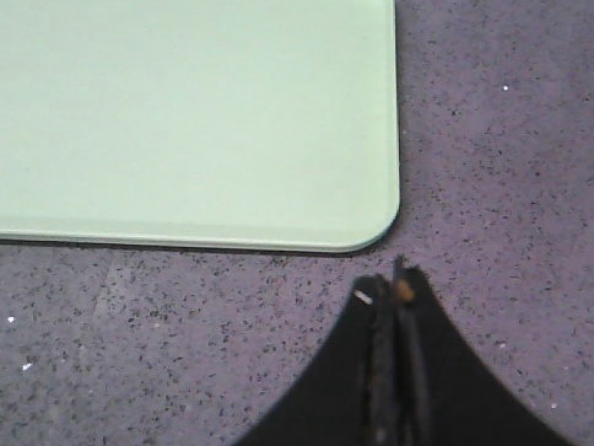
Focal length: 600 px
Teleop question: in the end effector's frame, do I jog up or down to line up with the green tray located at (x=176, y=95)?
down
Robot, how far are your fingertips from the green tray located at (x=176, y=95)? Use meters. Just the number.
0.310
